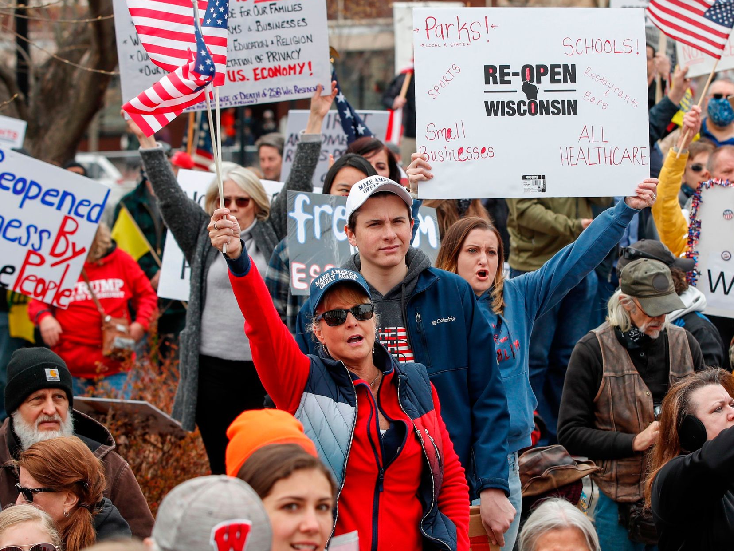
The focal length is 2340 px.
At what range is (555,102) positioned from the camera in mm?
11229

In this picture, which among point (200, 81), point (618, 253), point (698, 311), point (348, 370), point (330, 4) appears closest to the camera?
point (348, 370)

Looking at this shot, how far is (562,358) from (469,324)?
4.63 meters

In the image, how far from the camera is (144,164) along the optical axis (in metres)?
12.3

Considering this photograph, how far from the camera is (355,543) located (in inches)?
247

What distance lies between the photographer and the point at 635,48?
11.4m

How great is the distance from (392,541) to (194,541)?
320cm

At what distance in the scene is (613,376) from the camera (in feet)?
35.1

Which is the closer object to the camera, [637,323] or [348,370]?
[348,370]

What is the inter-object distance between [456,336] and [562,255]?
1642mm

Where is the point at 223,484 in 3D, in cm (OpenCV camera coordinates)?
(-29, 43, 482)

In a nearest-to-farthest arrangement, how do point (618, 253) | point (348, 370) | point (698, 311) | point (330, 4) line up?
1. point (348, 370)
2. point (698, 311)
3. point (618, 253)
4. point (330, 4)

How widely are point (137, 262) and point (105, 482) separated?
10.7 m

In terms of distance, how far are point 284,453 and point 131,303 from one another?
36.1 feet

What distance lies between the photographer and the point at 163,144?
1252cm

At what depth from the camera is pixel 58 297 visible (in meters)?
14.6

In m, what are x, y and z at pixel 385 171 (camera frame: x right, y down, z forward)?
(0.11, -0.65, 14.68)

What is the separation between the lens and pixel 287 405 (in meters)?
7.83

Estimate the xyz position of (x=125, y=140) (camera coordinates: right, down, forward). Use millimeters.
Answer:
(-7841, -4397, 76255)

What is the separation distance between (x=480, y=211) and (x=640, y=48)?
2962 mm

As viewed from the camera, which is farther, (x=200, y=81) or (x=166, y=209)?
(x=166, y=209)

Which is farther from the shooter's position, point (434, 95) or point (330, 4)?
point (330, 4)

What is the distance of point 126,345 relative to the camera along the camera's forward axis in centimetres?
1640
